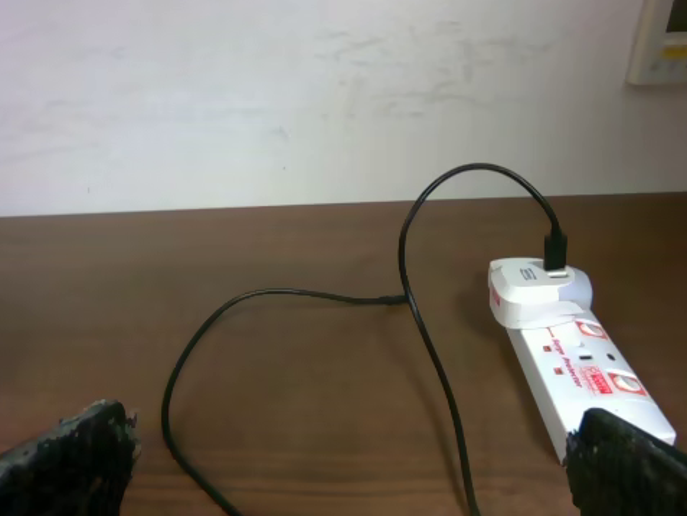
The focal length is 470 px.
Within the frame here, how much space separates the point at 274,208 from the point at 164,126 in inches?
6.63

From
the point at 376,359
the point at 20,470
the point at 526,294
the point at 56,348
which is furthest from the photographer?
the point at 56,348

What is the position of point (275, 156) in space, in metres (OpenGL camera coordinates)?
(-0.086, 0.131, -0.604)

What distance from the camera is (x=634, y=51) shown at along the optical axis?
0.525 metres

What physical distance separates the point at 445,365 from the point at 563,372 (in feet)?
0.280

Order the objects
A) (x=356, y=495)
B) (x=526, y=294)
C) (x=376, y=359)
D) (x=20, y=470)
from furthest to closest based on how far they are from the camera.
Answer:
(x=376, y=359) > (x=526, y=294) > (x=356, y=495) > (x=20, y=470)

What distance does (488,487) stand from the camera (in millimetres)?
265

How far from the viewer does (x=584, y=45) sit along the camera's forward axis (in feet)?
1.727

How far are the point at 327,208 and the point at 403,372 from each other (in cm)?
31.6

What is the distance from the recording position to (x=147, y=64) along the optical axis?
552 millimetres

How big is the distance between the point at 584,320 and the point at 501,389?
8.1cm

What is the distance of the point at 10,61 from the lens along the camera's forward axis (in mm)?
554

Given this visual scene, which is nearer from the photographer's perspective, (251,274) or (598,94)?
(251,274)

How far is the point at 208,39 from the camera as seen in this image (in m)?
0.538

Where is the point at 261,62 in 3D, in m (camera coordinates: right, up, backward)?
(-0.096, 0.229, -0.548)

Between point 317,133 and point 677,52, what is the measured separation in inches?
16.75

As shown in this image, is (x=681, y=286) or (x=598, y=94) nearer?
(x=681, y=286)

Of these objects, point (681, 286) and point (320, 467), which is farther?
point (681, 286)

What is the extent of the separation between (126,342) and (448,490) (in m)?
0.285

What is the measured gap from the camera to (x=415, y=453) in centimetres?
28.8

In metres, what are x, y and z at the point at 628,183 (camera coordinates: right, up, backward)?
(0.377, 0.098, -0.603)

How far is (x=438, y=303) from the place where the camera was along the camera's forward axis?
42.4cm

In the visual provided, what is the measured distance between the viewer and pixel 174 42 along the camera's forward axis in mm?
540
